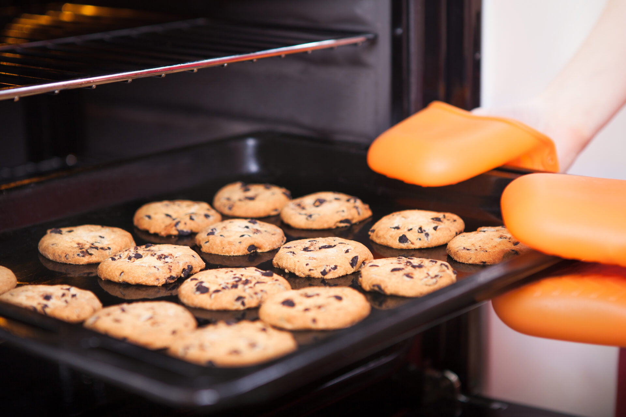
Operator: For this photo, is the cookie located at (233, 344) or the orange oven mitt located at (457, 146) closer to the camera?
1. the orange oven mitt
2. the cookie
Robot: 2
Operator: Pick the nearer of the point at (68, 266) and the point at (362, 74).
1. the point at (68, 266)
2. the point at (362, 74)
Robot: 1
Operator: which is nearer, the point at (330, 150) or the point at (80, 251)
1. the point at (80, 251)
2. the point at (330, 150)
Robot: 1
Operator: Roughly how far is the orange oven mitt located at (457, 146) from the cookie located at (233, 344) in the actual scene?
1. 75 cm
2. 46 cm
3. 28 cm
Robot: 3
